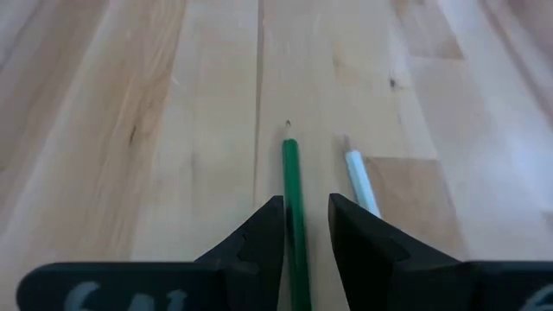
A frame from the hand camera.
Q1. Can you tell me which way the gripper should slide sideways to line up with the pale pencil at pixel (x=359, y=180)?
A1. Right.

Q2. How should the green pencil at pixel (x=293, y=185) be displaced, using the camera's left/right, up/down and forward/back directions, so that it sits where the pale pencil at pixel (x=359, y=180) is? Measure in centimetres.
A2. 3 cm to the right / 0 cm up / 1 cm forward.

